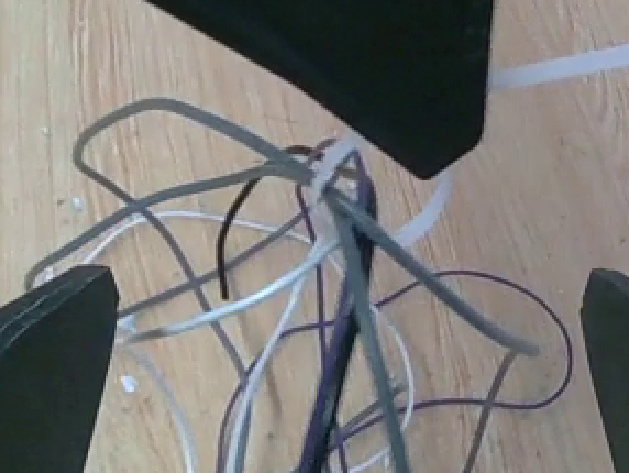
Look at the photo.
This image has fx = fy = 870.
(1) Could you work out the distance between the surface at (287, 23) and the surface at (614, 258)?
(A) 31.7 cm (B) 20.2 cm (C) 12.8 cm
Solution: A
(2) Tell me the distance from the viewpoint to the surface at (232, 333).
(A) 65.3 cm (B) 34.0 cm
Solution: B
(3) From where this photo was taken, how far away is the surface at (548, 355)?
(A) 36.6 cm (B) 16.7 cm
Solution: A
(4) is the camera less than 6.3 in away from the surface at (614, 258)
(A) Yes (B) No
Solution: B
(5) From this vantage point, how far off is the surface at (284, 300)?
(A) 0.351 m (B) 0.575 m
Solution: A
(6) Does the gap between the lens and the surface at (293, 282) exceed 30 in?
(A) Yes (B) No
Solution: B
